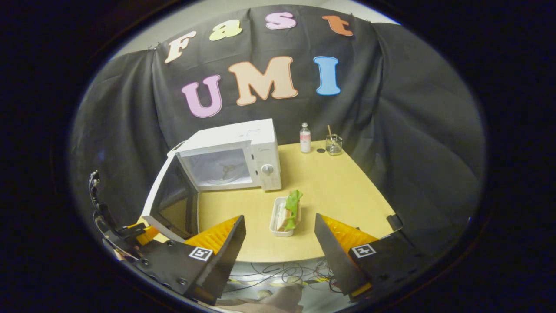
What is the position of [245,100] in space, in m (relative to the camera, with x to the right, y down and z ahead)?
(-0.196, -0.407, 0.748)

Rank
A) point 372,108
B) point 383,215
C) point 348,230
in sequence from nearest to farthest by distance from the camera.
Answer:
1. point 348,230
2. point 383,215
3. point 372,108

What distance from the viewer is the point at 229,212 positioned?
0.493m

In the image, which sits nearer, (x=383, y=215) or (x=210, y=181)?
(x=383, y=215)

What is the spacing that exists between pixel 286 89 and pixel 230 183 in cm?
64.9

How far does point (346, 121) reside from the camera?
2.785 feet

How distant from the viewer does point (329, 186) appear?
56.5cm

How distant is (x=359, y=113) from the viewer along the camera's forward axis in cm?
80.9

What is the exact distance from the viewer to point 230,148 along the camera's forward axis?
1.600 feet

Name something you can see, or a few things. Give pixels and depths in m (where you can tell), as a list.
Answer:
- microwave oven (232,156): 0.803 m
- glass (333,145)
- bottle (305,138): 0.779 m
- white tray (278,219)

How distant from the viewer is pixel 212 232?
0.309 ft

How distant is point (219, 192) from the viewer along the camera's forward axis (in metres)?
0.606

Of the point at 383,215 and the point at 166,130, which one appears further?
the point at 166,130

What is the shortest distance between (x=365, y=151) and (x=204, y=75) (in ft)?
4.290

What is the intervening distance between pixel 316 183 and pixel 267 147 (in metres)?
0.290

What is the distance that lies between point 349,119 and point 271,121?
56.4 centimetres

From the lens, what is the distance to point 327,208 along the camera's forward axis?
1.530 feet

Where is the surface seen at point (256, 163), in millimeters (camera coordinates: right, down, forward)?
(-81, 11, 498)
